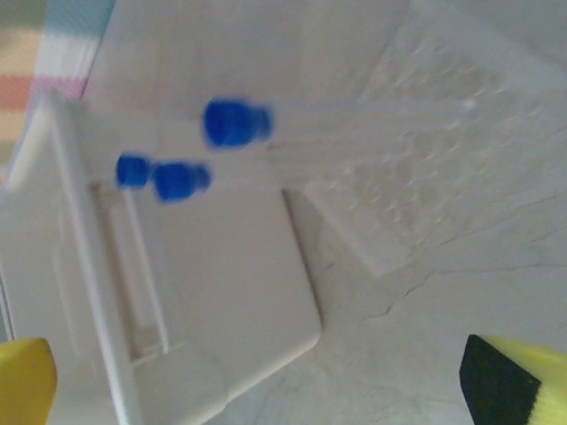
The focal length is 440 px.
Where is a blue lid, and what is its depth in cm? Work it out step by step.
Pixel: (232, 123)
Opposite edges: (203, 123), (273, 123)
Size in the image = 273 - 203 = 70 px
Actual size ≈ 2.2 cm
Distance = focal length · actual size / size in the image = 440 · 2.2 / 70 = 13.8 cm
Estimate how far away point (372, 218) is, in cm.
29.1
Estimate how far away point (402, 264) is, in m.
0.277
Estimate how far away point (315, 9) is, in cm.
30.5
